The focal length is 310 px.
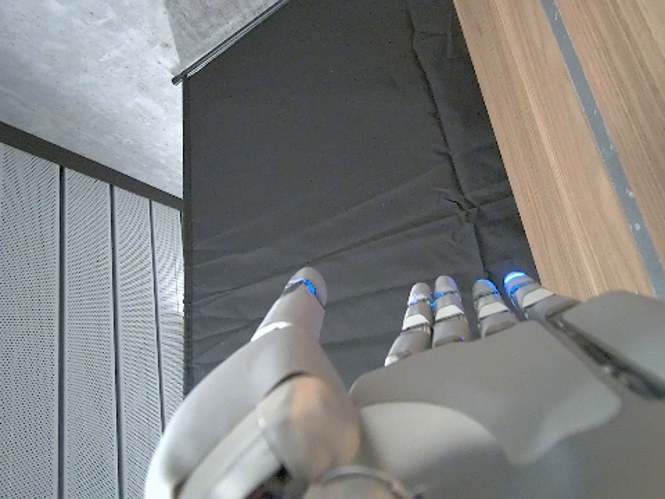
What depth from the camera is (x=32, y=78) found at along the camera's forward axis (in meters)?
1.210

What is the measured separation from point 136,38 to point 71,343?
3.496ft

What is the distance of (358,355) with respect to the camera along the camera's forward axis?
64.5cm

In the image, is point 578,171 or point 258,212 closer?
point 578,171

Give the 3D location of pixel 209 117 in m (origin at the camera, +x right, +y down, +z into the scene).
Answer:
(-0.378, -0.381, 1.039)

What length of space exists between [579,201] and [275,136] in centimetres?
76.2

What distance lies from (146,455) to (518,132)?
5.828 ft

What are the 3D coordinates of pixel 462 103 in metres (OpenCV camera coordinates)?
(0.270, -0.277, 0.622)

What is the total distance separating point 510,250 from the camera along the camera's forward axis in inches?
20.89

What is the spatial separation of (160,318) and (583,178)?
1.846 meters

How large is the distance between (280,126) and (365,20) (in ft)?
1.070

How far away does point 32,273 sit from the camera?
128.1 cm

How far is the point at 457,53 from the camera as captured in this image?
2.122 feet

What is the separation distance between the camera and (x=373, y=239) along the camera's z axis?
676 mm

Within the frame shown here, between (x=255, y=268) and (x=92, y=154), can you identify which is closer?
(x=255, y=268)

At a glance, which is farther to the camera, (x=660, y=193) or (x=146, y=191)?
(x=146, y=191)

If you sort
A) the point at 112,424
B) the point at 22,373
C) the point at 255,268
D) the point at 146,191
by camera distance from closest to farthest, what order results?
the point at 255,268 < the point at 22,373 < the point at 112,424 < the point at 146,191

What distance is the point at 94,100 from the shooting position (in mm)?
1318

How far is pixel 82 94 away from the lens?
1291 millimetres

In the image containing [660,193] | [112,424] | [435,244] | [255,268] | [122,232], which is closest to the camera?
[660,193]

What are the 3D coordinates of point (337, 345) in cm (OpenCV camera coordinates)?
(1.4, 19.7, 67.2)

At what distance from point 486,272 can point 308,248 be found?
40.6 centimetres

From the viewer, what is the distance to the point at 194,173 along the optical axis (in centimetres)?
101.3
